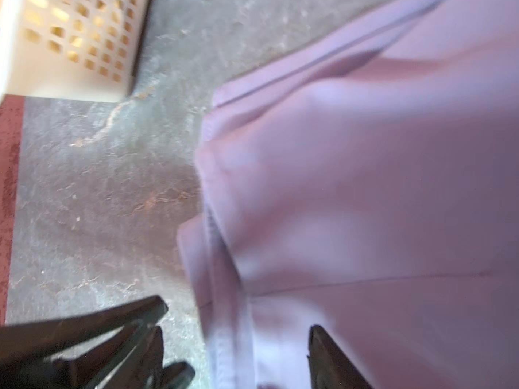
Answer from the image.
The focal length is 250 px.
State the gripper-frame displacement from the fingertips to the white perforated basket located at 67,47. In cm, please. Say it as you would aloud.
left twelve centimetres; up ten centimetres; forward fifteen centimetres
